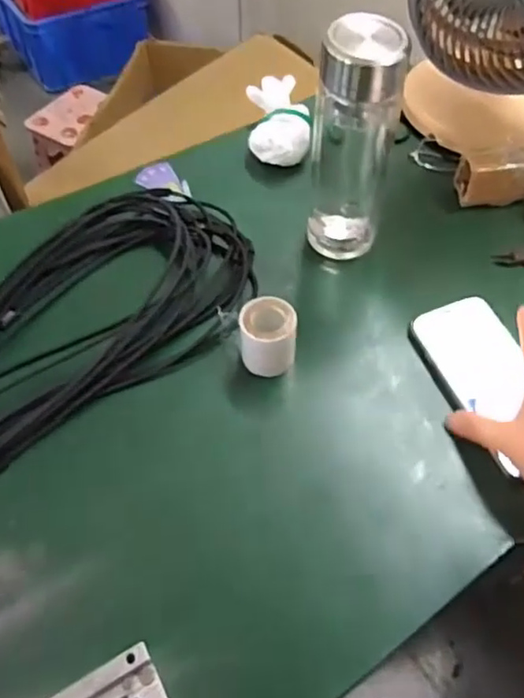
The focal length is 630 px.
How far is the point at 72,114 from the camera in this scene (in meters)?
1.583

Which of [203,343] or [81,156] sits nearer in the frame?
[203,343]

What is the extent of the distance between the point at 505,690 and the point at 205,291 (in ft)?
3.229

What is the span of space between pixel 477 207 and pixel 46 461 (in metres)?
0.473

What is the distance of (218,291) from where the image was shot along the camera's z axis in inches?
22.11

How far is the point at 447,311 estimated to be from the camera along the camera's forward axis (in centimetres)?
53.2

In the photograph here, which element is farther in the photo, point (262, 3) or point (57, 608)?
point (262, 3)

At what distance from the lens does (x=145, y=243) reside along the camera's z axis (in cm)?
59.8

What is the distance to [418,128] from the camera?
2.204 ft

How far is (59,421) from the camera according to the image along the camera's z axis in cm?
48.5

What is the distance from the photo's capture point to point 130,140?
1.390m

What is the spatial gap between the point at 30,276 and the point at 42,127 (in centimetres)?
118.6

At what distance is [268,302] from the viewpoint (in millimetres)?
491

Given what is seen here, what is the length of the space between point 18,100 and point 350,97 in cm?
194.5

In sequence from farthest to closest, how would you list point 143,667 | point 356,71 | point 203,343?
point 203,343
point 356,71
point 143,667

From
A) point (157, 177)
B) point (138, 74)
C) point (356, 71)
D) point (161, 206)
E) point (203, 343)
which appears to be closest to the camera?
point (356, 71)

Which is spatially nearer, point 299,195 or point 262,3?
point 299,195

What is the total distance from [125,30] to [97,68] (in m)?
0.142

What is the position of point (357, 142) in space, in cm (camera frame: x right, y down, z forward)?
(7.7, -16.8, 49.0)

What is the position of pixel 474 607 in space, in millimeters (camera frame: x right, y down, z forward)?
(395, 474, 1156)

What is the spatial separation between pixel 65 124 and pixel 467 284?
1.261m

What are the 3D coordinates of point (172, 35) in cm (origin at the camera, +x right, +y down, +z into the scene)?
(-25.7, -92.2, 180.3)

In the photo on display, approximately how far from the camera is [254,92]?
26.25 inches
